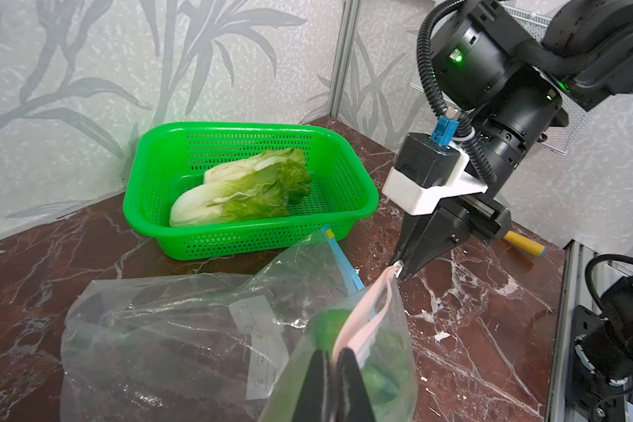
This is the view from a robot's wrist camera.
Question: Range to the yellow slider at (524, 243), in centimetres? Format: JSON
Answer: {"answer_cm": 62.9}

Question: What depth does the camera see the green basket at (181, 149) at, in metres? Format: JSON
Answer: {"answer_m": 0.558}

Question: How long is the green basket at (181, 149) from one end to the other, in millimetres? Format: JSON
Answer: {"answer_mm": 380}

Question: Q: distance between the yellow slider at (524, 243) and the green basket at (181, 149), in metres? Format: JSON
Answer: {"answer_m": 0.712}

